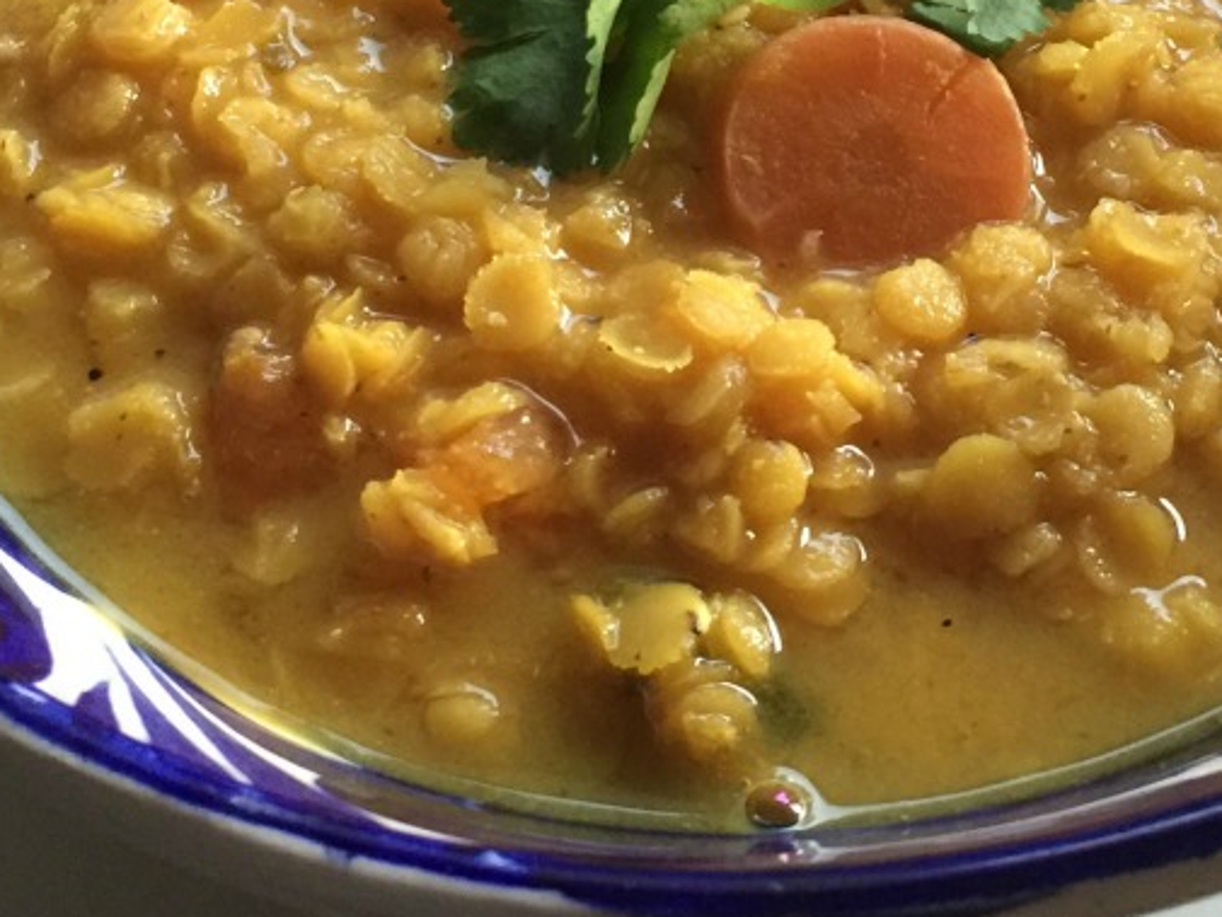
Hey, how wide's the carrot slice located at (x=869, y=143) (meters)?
0.026 m
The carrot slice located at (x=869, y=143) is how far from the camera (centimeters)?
36.5 cm
